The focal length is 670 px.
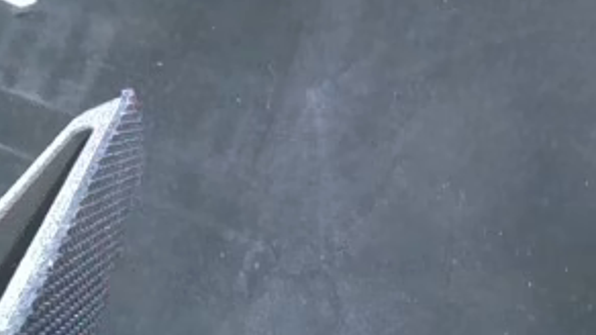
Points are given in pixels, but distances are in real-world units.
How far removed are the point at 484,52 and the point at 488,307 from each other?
10.2 centimetres

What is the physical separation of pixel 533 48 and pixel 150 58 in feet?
0.53

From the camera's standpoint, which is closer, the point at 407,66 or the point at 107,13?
the point at 407,66

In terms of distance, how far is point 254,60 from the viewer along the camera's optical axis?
28.0 cm

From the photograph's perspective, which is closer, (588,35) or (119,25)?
(588,35)

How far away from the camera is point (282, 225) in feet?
0.85

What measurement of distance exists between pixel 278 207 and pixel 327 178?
0.073 feet

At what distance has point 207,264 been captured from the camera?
260mm

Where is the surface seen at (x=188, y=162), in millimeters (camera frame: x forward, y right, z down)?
(272, -44, -2)

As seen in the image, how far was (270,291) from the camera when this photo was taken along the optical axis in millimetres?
255

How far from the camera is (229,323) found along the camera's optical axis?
254 millimetres

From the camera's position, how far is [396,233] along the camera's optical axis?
0.832 feet

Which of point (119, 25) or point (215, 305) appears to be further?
point (119, 25)

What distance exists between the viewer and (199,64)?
283 mm

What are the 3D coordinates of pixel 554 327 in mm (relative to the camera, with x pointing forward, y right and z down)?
(237, 93, 58)

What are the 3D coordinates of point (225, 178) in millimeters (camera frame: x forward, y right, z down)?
(268, -29, 4)

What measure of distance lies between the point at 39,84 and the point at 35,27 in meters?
0.03

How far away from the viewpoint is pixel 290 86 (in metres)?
0.27

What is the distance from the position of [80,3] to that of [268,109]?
0.10 metres

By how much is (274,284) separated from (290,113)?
69 millimetres

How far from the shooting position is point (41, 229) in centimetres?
9.8
